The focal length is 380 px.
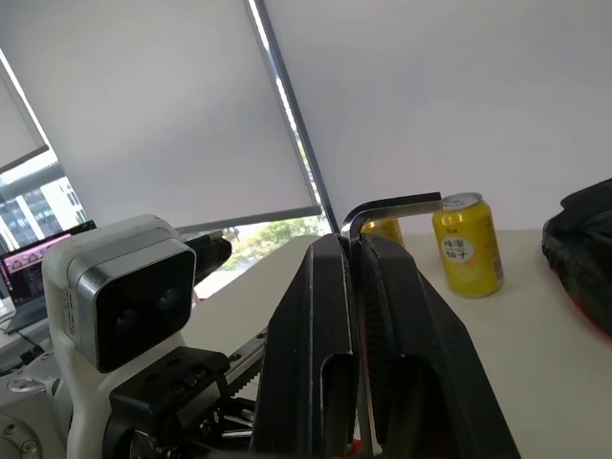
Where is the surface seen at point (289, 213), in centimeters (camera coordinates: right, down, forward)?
(-3.3, -4.2, 103.6)

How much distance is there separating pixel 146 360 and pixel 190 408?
0.028 meters

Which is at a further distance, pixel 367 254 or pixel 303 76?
pixel 303 76

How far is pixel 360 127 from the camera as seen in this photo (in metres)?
0.811

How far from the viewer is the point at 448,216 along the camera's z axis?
0.416 metres

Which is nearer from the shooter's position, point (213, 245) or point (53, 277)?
point (53, 277)

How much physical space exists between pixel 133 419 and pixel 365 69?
753mm

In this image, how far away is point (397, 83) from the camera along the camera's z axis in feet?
2.350

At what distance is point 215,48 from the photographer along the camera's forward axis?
3.207 feet

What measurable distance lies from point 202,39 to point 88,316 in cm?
103.3

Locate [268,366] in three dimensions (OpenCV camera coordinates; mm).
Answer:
(-5, 22, 61)

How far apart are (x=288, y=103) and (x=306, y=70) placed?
0.099 m

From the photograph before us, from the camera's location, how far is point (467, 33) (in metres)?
0.601

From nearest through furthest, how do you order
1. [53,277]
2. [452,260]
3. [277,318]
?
1. [277,318]
2. [53,277]
3. [452,260]

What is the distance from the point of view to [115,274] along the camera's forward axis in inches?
4.76

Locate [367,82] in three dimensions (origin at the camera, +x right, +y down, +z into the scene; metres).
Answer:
(0.134, -0.295, 0.759)

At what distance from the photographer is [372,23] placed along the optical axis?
0.702 m

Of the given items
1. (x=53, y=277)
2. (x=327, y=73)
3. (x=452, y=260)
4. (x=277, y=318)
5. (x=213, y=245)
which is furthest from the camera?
(x=327, y=73)

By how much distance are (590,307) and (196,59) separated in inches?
40.51

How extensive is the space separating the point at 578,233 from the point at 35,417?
0.420 metres

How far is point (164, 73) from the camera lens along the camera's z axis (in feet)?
3.618

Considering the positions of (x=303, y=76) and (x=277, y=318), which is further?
(x=303, y=76)

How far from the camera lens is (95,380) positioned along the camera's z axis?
0.453ft
